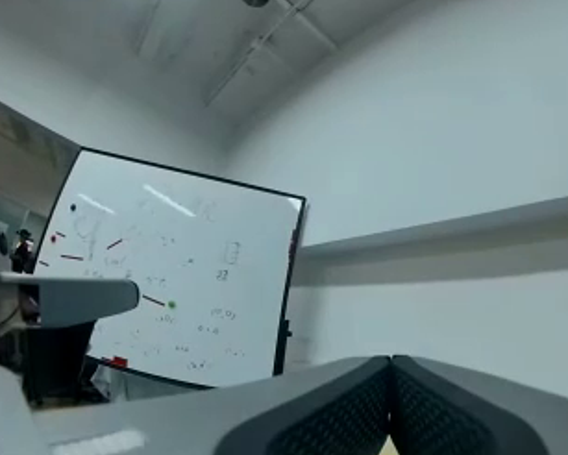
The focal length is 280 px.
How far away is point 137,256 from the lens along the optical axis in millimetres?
1234

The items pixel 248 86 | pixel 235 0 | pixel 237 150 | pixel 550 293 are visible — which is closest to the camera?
pixel 550 293

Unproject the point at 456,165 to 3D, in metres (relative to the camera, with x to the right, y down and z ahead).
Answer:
(0.512, -0.195, 0.725)

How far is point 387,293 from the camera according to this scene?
99.0 centimetres

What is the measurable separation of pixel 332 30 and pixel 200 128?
1.785 metres

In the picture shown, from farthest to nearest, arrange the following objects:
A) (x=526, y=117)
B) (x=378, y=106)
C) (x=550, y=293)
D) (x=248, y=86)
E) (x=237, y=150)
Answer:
(x=237, y=150) > (x=248, y=86) > (x=378, y=106) > (x=526, y=117) > (x=550, y=293)

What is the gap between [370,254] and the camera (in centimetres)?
112.6

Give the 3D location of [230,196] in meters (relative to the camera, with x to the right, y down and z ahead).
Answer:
(-0.246, -0.137, 1.338)

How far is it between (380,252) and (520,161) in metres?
0.654

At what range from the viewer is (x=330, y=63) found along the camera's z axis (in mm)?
1865

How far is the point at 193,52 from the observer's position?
262.6 cm

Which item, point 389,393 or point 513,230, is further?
point 513,230

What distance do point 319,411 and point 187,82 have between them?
3554 mm

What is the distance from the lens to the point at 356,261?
1.185 metres

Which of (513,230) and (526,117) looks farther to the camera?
(513,230)

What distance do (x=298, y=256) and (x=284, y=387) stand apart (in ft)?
4.541

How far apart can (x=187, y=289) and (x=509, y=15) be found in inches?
68.43

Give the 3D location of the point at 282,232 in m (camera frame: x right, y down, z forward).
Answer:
(-0.010, 0.021, 1.304)

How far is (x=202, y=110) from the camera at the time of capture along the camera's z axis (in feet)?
10.117

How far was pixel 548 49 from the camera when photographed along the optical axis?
52.6 cm

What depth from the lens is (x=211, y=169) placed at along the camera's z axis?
306.3 cm

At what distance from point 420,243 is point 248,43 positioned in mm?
2342
